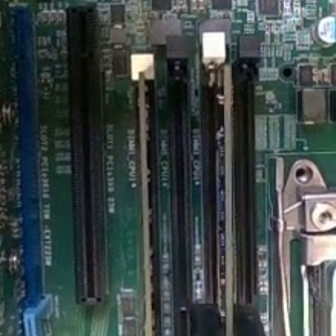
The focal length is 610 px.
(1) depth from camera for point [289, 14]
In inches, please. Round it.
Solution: 7
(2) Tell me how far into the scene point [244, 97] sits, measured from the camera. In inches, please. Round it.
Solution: 7
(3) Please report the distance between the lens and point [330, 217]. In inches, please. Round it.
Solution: 7
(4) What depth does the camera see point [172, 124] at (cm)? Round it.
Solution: 19
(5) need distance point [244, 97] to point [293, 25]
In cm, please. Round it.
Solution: 3
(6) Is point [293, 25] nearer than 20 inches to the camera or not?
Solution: yep
